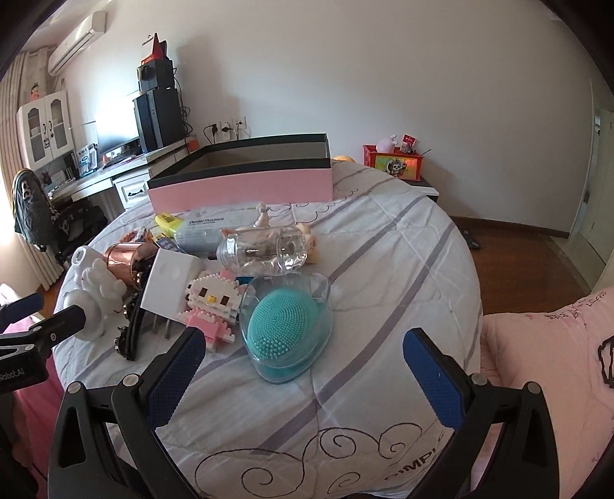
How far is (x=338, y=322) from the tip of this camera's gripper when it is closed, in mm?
33

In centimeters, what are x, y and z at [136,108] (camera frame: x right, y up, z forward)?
(-94.2, 87.5, 87.1)

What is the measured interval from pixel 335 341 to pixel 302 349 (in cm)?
2.7

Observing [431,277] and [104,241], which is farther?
[104,241]

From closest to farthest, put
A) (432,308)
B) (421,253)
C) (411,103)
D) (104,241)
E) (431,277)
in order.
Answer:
(432,308), (431,277), (421,253), (104,241), (411,103)

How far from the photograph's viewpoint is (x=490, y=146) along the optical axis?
116.7 centimetres

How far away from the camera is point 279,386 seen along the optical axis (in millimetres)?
119

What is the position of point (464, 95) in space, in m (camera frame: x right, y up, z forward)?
(1.089, 1.125, 0.992)

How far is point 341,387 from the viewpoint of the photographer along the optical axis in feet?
0.381

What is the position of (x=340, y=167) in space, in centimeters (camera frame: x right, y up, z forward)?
(7.2, 17.8, 41.5)

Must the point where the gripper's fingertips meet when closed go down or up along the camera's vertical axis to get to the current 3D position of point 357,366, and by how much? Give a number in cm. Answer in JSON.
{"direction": "down", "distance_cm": 2.4}

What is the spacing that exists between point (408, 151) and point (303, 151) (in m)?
1.088

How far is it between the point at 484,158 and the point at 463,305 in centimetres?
182.2

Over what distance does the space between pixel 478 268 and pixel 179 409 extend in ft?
5.244

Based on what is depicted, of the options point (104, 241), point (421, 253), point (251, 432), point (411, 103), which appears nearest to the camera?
point (251, 432)

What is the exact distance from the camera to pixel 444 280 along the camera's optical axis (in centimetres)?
17.2

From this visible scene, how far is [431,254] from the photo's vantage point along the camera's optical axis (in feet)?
0.654

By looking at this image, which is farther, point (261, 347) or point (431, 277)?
point (431, 277)

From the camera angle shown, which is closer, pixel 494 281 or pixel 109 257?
pixel 109 257

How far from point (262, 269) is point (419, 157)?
1352mm

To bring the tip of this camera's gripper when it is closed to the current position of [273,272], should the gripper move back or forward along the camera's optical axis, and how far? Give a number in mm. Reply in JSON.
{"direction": "forward", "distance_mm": 21}

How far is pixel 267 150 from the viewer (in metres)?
0.475

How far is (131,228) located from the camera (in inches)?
11.62

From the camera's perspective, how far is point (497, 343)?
0.938 feet

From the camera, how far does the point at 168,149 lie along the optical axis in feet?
3.494

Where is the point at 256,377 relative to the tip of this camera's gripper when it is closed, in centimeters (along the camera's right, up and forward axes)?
(-2.7, -3.0, -0.6)

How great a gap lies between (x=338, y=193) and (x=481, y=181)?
1.754 meters
